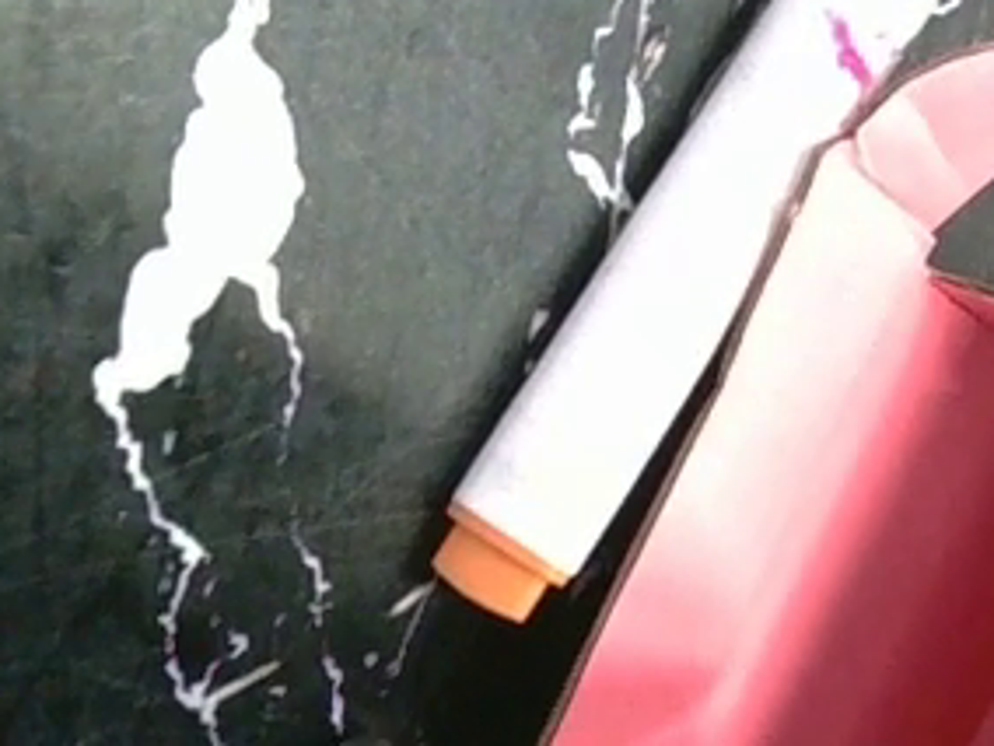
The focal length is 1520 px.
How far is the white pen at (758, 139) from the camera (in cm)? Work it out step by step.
Actual size: about 1.1 cm
Edges: (700, 102), (803, 168)
Size in pixels = sqrt((803 - 700)^2 + (168 - 102)^2) = 122 px
Distance from the camera = focal length * actual size / size in pixels = 1520 * 1.1 / 122 = 13.7 cm
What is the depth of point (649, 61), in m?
0.134
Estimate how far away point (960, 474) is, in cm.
16.9
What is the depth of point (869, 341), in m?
0.157
